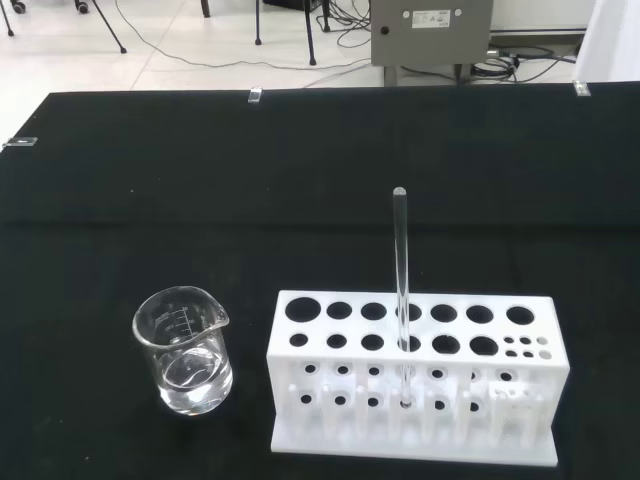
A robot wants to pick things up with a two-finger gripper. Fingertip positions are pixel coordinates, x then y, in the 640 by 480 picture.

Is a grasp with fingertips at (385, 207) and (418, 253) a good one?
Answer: Yes

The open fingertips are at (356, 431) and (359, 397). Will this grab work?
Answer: No

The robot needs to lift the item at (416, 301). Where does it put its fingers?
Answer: [[419, 215], [420, 245]]

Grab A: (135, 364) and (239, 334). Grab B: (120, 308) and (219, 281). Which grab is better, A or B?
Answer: A

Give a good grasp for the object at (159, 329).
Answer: [[131, 356], [236, 319]]

